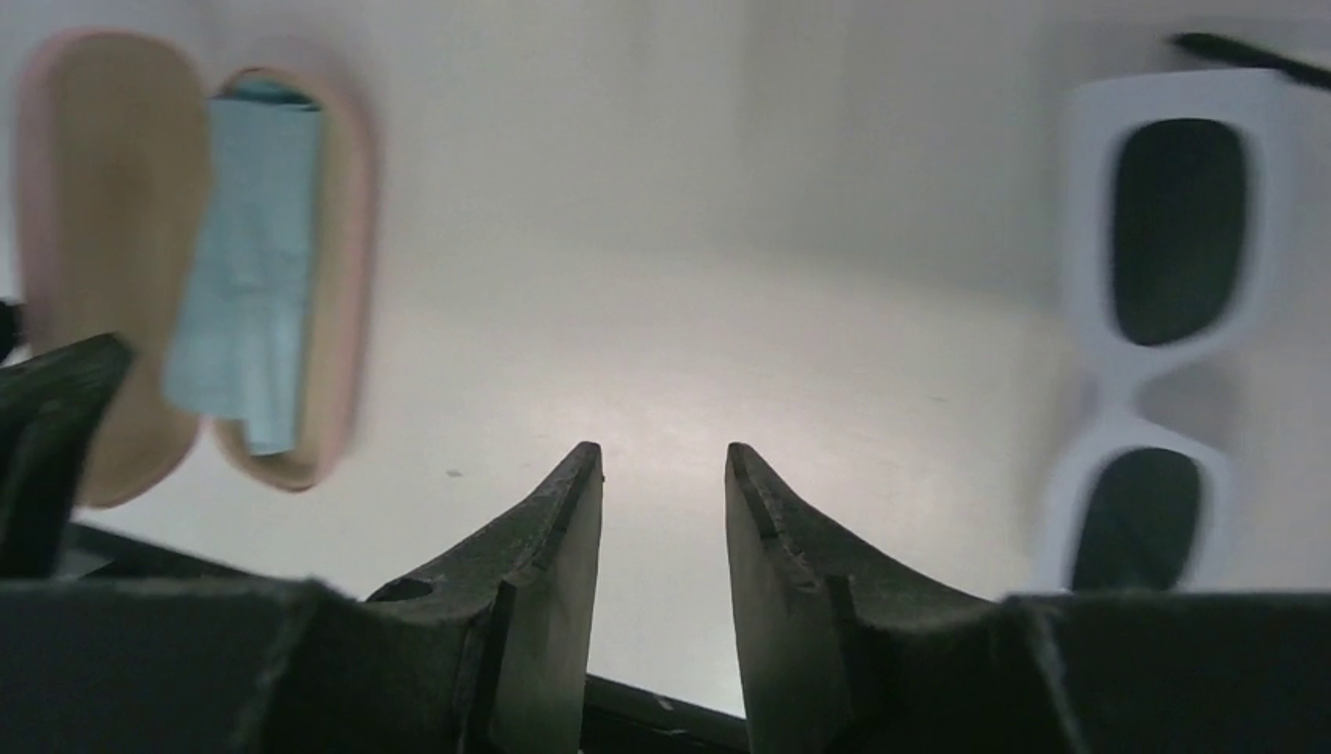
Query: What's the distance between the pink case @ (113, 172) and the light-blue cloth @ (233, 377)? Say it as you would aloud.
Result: nine centimetres
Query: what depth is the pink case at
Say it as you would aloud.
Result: twenty centimetres
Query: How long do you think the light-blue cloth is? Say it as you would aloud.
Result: thirteen centimetres
